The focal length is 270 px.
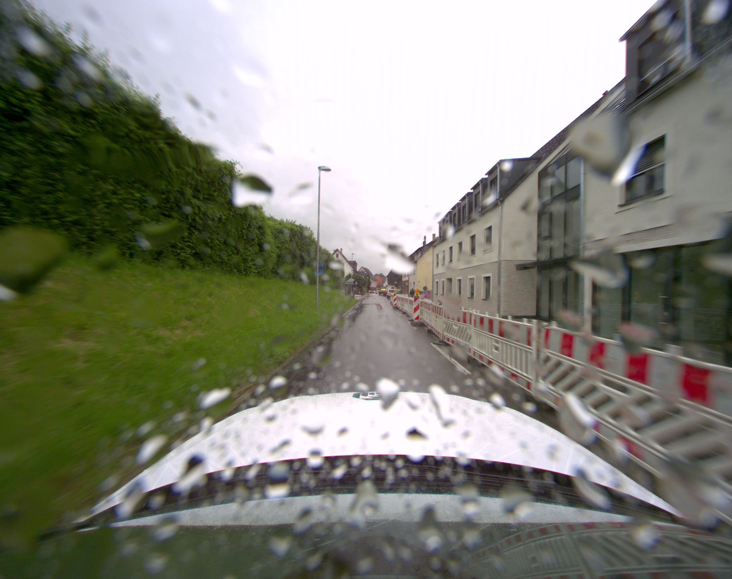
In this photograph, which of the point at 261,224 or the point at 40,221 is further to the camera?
the point at 261,224

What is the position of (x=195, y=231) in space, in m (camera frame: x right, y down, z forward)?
(-5.79, -1.85, 9.05)

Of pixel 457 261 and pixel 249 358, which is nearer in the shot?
pixel 249 358

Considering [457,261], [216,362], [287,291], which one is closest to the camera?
[216,362]

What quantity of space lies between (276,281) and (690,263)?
16594 millimetres

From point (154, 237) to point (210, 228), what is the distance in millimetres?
2351

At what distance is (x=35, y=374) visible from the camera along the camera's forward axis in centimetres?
276

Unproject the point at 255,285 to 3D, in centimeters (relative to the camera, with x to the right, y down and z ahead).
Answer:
(-470, -8, 1111)

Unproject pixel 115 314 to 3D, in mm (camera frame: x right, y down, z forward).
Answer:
(-3978, 409, 4265)

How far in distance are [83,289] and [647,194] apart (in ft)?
39.3

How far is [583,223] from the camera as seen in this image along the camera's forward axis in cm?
852

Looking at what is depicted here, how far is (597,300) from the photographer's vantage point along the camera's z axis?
27.5ft

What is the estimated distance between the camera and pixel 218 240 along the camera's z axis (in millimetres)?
10527

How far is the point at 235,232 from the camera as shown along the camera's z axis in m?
11.1

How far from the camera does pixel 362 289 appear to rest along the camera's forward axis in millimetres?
70287

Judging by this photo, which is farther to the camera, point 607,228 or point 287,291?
point 287,291

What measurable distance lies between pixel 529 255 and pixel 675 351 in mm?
8540

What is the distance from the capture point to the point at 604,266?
8.43 m

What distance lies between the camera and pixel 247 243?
12665mm

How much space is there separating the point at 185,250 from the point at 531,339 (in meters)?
9.76

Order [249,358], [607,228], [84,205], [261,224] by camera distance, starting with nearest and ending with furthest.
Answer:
[249,358], [84,205], [607,228], [261,224]

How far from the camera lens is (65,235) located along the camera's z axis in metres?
5.49

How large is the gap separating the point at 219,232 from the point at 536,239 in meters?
14.5
